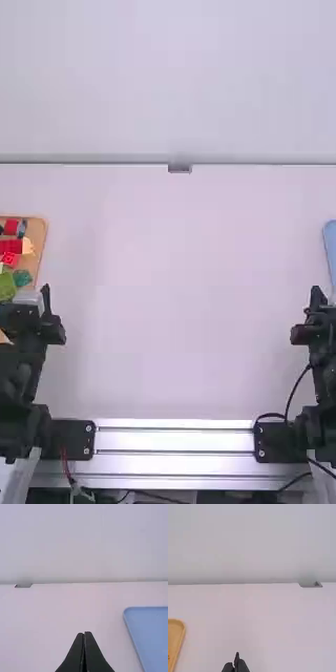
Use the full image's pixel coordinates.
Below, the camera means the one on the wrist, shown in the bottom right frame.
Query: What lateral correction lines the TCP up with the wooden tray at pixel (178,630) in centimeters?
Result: Left by 11.5 cm.
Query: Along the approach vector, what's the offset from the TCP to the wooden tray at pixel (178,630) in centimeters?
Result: About 25.6 cm.
